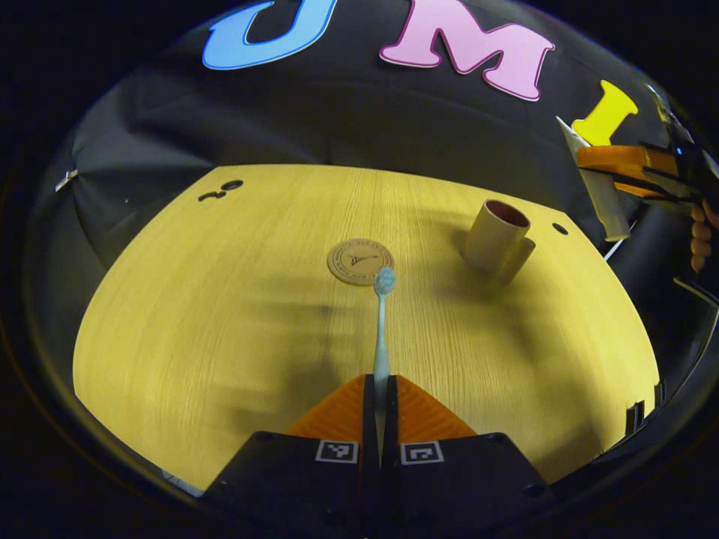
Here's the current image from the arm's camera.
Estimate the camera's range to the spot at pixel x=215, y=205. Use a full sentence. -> The distance from the camera to the spot at pixel x=215, y=205 comes out to 403 mm.
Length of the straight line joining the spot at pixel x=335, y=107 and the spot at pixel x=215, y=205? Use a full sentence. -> The spot at pixel x=335, y=107 and the spot at pixel x=215, y=205 are 338 mm apart.
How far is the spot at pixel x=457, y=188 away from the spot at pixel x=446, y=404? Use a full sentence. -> The Euclidean distance from the spot at pixel x=457, y=188 to the spot at pixel x=446, y=404 measures 548 mm.
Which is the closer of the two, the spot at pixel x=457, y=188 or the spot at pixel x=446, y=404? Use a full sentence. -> Of the spot at pixel x=457, y=188 and the spot at pixel x=446, y=404, nearest the camera position is the spot at pixel x=446, y=404.
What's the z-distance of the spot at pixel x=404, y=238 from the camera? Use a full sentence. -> Along the camera's viewing axis, the spot at pixel x=404, y=238 is 371 mm out.
